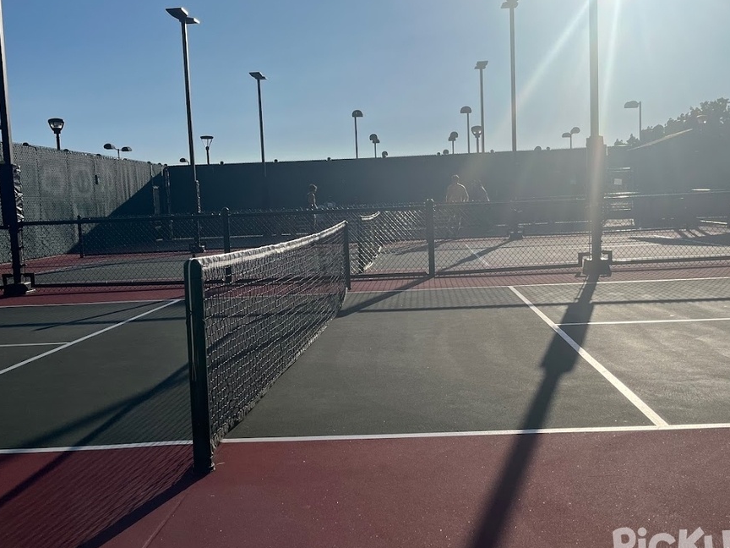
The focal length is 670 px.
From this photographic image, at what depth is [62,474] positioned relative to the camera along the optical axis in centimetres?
425

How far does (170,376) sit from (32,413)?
126 centimetres

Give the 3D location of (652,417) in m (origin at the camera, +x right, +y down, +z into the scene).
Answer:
(2.06, 1.03, 4.67)

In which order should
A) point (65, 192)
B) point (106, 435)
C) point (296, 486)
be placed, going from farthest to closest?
point (65, 192) > point (106, 435) > point (296, 486)

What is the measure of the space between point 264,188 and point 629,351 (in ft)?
90.5

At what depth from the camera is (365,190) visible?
32.3 meters

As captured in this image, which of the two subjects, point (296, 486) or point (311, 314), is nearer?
point (296, 486)

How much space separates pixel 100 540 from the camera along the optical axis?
3.41 meters

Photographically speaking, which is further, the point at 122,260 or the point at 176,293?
the point at 122,260

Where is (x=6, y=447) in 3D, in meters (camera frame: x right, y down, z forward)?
(-2.45, 1.19, 4.77)

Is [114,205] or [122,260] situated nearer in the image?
[122,260]

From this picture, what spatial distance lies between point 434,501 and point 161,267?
15.1m

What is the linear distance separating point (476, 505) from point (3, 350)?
6.61 meters

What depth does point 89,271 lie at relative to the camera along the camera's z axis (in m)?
17.3

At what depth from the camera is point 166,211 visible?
31376 millimetres

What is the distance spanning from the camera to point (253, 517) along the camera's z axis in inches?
140

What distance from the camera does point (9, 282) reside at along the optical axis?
45.9ft

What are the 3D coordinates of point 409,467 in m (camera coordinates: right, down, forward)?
(0.27, 1.17, 4.06)

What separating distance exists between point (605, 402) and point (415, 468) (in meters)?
1.87

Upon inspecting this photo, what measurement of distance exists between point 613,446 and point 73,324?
7939mm

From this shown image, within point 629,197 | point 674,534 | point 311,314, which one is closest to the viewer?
point 674,534

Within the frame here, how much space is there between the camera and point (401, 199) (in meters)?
32.0

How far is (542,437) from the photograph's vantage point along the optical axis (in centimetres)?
439
